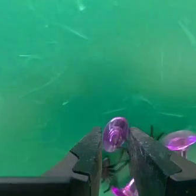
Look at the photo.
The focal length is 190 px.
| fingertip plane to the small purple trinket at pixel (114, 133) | 14mm. |
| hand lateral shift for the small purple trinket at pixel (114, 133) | Left by 2mm. |
